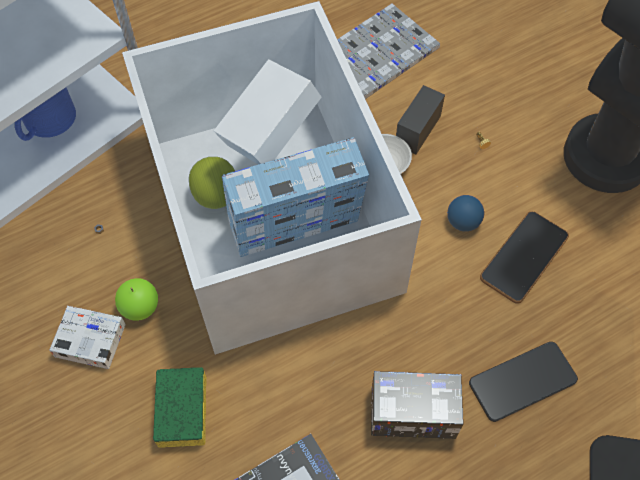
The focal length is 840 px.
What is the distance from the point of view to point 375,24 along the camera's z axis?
4.933 feet

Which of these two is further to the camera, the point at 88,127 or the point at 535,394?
the point at 88,127

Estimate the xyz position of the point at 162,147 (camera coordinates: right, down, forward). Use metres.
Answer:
(-0.262, -0.154, 1.387)

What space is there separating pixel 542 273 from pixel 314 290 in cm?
36.8

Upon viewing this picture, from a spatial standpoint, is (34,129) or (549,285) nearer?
(549,285)

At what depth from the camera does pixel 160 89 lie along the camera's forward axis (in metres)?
1.28

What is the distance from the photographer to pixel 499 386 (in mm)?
1181

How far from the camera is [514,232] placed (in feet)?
4.27

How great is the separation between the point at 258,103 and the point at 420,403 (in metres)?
0.47

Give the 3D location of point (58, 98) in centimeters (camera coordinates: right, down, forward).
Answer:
(-41.5, -22.5, 132.7)

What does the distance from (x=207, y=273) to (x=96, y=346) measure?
197 mm

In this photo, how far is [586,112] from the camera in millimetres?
1421

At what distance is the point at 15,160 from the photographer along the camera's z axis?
135.9cm

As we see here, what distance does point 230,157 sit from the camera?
54.21 inches

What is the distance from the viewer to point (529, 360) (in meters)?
1.20

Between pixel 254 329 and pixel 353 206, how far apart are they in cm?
23.6

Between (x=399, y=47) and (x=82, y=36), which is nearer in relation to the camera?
(x=82, y=36)
